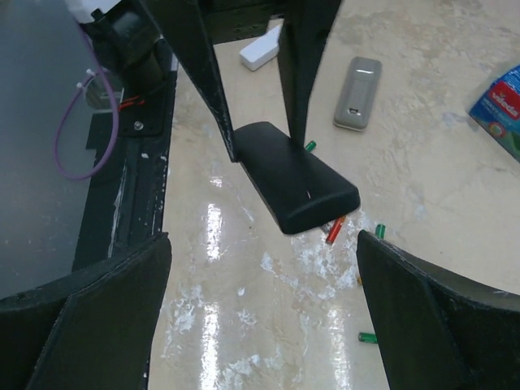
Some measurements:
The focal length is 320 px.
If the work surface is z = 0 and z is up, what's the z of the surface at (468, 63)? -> 0.0 inches.
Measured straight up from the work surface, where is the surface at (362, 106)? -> 0.8 inches.
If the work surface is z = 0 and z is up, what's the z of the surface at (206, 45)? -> 11.6 inches.
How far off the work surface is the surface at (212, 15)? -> 11.2 inches.
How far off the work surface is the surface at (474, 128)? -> 0.0 inches.
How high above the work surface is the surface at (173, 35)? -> 11.9 inches.
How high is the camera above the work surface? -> 15.9 inches.
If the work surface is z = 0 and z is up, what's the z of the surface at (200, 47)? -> 11.6 inches.
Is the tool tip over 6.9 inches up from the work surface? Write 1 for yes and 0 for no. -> 1.
